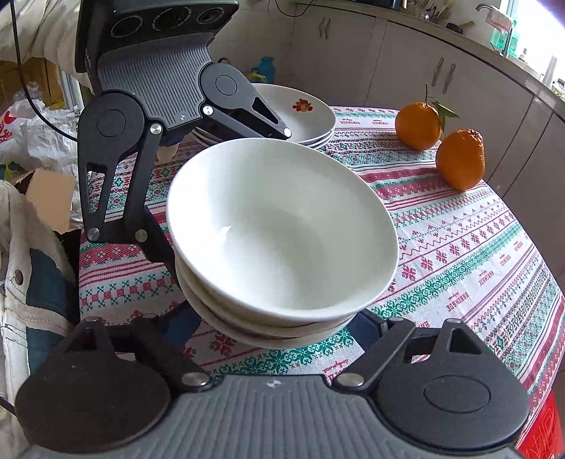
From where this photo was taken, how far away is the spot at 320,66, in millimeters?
1366

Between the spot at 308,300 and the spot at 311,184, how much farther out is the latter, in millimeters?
23

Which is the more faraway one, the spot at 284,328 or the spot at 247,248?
spot at 247,248

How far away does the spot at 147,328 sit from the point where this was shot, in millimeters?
83

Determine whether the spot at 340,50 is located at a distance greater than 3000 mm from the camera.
nope

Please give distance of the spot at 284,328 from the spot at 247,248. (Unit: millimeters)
56

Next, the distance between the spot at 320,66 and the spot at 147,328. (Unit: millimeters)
1745

